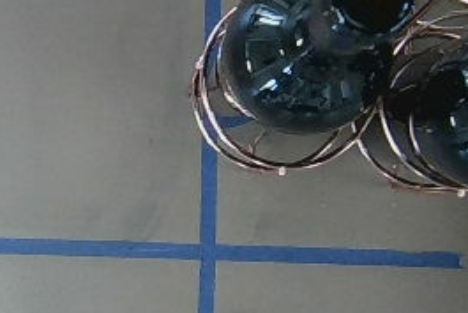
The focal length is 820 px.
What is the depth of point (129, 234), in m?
0.51
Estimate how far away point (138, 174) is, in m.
0.51
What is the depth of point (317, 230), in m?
0.50
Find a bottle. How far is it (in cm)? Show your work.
Location: (302, 61)
Edges: (237, 10), (388, 64)
Span in pixels = sqrt((388 - 237)^2 + (64 - 10)^2) = 160 px
Real span: about 6.7 cm
Distance = focal length * real span / span in pixels = 820 * 6.7 / 160 = 34.3 cm
